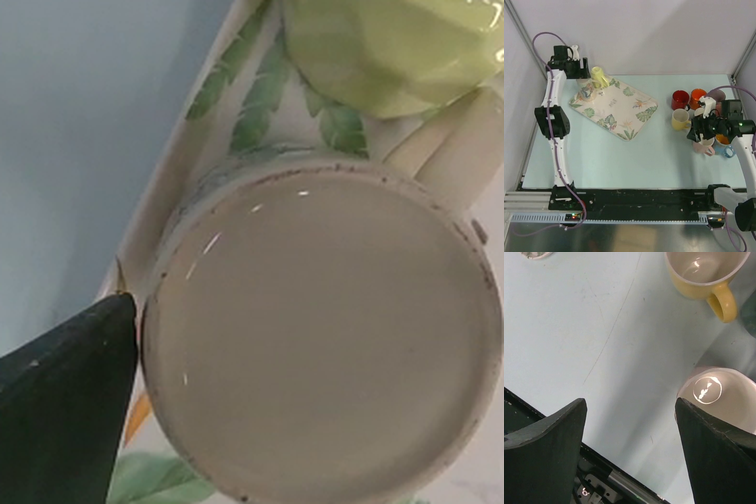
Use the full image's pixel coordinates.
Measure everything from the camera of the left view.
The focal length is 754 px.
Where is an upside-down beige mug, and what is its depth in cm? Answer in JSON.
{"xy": [312, 372], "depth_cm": 15.1}
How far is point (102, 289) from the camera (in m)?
0.270
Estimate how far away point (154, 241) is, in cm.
27.4
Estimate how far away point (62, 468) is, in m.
0.111
